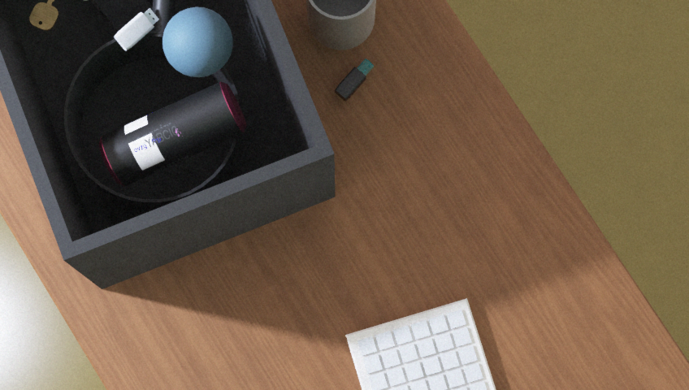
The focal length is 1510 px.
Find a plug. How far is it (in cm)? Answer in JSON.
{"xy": [353, 80], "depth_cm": 159.0}
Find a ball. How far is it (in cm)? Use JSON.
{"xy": [197, 41], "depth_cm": 140.9}
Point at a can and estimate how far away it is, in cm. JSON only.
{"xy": [172, 134], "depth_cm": 141.9}
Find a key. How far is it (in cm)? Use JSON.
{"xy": [44, 15], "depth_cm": 161.0}
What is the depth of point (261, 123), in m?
1.593
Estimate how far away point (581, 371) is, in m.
1.550
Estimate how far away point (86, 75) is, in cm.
149.1
